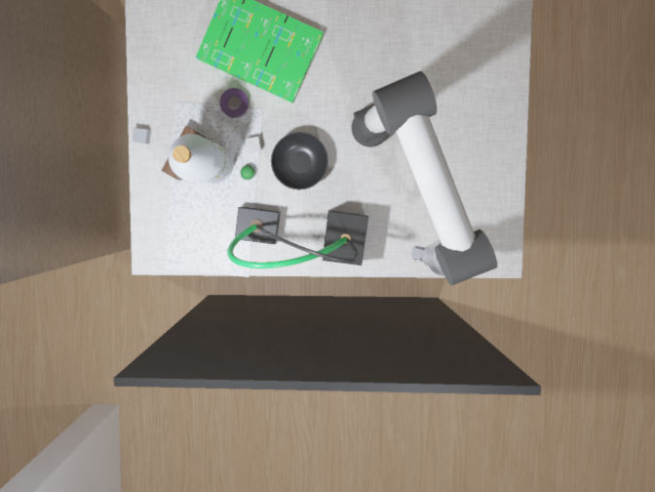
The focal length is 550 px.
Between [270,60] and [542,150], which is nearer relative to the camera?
[270,60]

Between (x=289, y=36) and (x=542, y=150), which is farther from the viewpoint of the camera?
(x=542, y=150)

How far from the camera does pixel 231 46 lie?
1.222 meters

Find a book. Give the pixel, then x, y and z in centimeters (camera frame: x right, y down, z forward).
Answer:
[259,46], at (-15.1, -44.5, 122.3)

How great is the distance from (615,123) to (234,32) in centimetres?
164.3

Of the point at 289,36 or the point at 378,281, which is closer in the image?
the point at 289,36

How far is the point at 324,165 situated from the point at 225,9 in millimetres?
410

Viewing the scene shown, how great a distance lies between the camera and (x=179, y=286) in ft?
7.359

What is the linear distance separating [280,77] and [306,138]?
14.7cm

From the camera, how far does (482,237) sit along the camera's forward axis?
852 mm

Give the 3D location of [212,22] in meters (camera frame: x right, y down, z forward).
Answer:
(-0.256, -0.498, 1.217)

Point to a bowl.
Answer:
(299, 160)

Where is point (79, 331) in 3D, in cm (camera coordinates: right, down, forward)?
(-104.4, 35.9, 225.5)

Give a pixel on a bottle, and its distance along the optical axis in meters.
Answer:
(200,159), 1.000 meters

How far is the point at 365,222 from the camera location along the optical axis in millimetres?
1186

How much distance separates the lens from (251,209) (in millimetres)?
1223

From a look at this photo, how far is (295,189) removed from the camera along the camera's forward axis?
4.032 ft

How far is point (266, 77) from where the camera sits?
1229 mm

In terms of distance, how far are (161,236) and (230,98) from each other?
0.361 m

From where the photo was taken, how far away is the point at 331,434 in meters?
2.307
